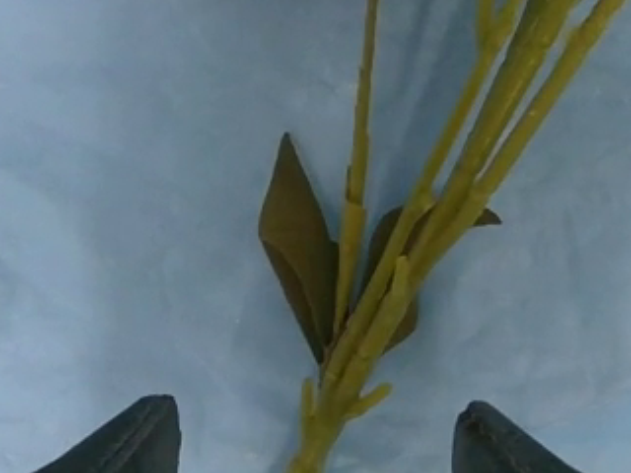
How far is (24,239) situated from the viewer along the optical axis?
0.544 feet

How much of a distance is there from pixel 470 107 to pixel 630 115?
28 mm

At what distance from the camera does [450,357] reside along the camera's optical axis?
0.165 meters

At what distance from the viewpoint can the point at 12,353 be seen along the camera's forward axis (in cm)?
17.0

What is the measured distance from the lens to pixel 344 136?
15.8 cm

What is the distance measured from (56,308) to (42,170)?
0.089 ft

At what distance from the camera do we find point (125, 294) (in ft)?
0.550

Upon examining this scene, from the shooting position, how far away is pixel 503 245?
0.523ft

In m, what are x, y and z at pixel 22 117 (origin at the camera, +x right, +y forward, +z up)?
(-0.054, 0.161, 0.022)

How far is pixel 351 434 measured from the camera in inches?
6.70

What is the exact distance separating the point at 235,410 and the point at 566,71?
0.295ft

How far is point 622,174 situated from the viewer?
0.154m

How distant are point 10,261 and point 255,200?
5.0cm

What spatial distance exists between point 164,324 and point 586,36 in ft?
0.309

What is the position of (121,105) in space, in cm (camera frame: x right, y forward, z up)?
(-3.6, 16.0, 2.4)

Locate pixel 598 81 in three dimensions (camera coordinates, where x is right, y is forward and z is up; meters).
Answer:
(0.050, 0.152, 0.027)

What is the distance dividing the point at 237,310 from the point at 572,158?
0.226 ft

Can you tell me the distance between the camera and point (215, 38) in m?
0.156

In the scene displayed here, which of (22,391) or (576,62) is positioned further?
(22,391)
